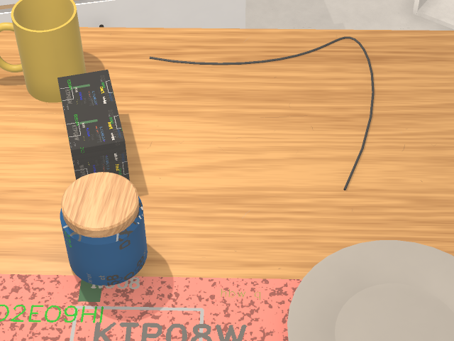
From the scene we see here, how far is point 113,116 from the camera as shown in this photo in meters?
1.081

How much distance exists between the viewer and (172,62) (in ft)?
4.118

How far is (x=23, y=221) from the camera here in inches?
42.31

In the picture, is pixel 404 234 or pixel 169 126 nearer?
pixel 404 234

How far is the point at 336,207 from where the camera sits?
3.567 ft

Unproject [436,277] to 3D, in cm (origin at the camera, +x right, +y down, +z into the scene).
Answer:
(22.2, 11.3, 100.7)

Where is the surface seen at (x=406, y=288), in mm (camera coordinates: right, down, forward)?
(190, 125, 1005)

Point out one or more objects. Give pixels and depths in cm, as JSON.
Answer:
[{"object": "jar", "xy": [103, 229], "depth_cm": 94.3}]

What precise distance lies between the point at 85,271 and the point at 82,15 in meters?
0.807

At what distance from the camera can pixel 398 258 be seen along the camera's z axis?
102.1cm

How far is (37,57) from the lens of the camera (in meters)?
1.151

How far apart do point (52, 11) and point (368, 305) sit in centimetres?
53.9

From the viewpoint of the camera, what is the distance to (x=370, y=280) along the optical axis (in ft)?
3.311

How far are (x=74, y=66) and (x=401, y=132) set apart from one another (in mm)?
413

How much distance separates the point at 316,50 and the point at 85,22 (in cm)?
58.6

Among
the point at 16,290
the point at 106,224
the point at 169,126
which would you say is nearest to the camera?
the point at 106,224

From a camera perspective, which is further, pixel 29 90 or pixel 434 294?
pixel 29 90

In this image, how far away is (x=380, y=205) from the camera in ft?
3.571
